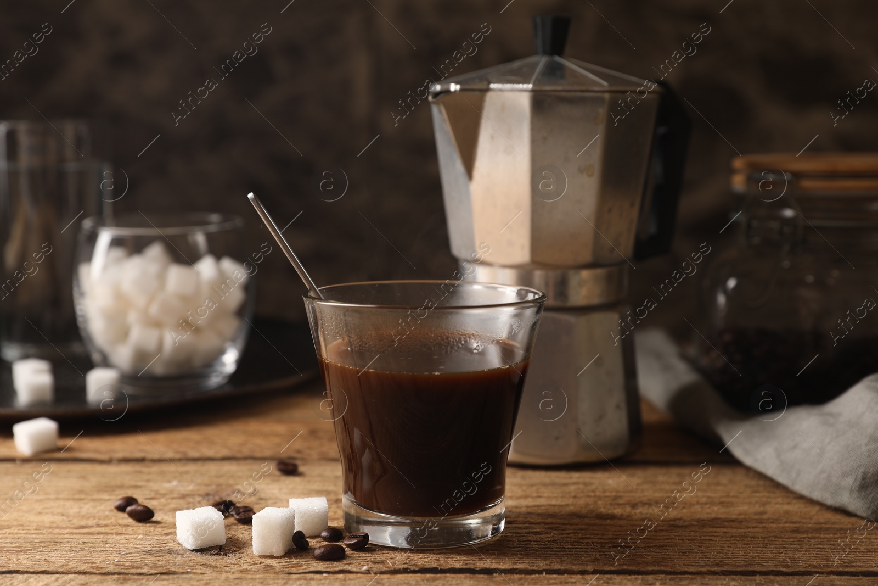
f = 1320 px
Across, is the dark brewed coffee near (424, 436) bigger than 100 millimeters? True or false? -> false
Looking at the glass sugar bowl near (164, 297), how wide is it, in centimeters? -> approximately 9.4 centimeters
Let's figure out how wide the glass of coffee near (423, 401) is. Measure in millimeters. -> approximately 91 millimeters
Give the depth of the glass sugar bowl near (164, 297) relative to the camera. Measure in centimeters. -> approximately 60.6 centimeters
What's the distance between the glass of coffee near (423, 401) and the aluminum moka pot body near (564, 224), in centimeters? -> approximately 11.2 centimeters
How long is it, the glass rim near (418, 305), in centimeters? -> approximately 8.4 centimeters
